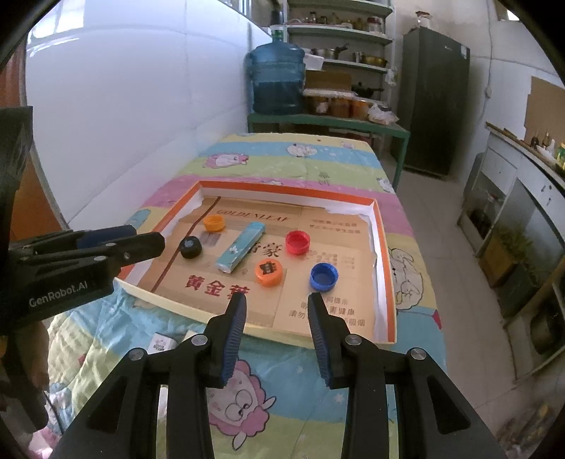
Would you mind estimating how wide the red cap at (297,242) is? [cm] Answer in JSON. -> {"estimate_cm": 3.1}
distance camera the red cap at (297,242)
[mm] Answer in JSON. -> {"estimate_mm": 271}
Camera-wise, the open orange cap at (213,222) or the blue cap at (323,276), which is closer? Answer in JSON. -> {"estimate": "blue cap"}
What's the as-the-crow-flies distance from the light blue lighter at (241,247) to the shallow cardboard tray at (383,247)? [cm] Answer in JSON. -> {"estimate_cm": 17.0}
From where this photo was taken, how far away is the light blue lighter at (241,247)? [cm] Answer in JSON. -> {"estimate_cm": 25.6}
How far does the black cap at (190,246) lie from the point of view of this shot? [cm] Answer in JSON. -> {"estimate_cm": 25.9}
